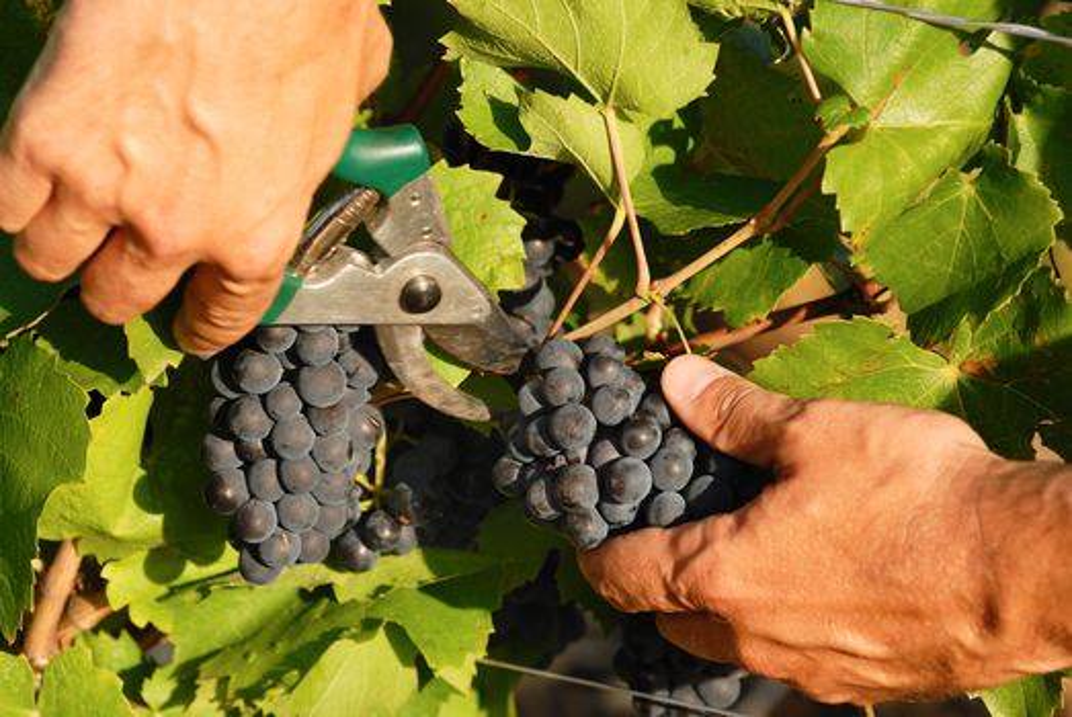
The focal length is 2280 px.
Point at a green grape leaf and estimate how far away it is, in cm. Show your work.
Position in the image: (964, 242)
Edge pixels: (894, 291), (1044, 187)
Size in pixels = √((1044 − 894)² + (291 − 187)²) = 183 px
True size ≈ 6.3 cm
Distance from the camera = focal length × true size ÷ size in pixels = 2280 × 6.3 ÷ 183 = 78.5 cm
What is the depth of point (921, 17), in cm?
77.0
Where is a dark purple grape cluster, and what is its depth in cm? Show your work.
Position in the image: (609, 449)
Edge pixels: (519, 406), (732, 509)
Size in pixels = √((732 − 519)² + (509 − 406)²) = 237 px
True size ≈ 7.6 cm
Distance from the camera = focal length × true size ÷ size in pixels = 2280 × 7.6 ÷ 237 = 73.1 cm
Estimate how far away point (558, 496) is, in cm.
72.6
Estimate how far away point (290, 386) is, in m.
0.742
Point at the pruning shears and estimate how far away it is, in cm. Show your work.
Position in the image: (398, 273)
Edge pixels: (337, 164), (482, 420)
Size in pixels = √((482 − 337)² + (420 − 164)²) = 294 px
True size ≈ 9.3 cm
Distance from the camera = focal length × true size ÷ size in pixels = 2280 × 9.3 ÷ 294 = 72.1 cm
